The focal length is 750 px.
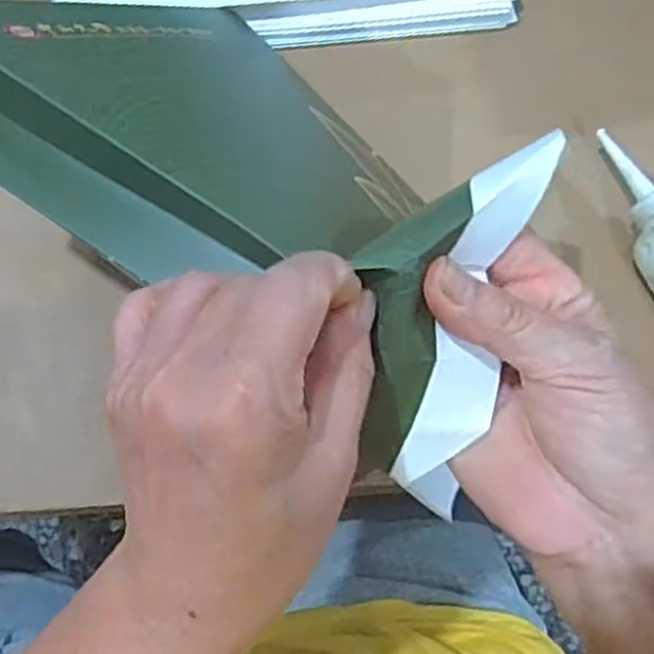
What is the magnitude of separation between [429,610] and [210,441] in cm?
31.2

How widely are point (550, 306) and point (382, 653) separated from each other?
20.5 cm

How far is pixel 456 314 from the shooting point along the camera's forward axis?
25.8 centimetres

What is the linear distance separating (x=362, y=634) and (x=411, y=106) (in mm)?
341

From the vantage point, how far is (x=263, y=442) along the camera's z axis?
199mm

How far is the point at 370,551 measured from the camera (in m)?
0.51

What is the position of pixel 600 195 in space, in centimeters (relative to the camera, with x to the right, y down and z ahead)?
(17.8, -8.9, 54.5)

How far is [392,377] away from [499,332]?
0.04 m

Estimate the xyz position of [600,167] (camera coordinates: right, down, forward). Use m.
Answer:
(0.180, -0.109, 0.552)

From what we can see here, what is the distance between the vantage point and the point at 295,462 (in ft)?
0.70

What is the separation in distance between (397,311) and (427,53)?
338 mm

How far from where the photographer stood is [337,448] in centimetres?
22.7

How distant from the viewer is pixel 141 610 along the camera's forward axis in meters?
0.23

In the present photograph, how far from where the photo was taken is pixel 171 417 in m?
0.20

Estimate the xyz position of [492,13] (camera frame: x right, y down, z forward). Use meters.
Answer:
(0.112, -0.223, 0.557)

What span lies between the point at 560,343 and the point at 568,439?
0.03m

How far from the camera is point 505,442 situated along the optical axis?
285 mm

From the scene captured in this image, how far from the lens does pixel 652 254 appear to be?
1.641ft
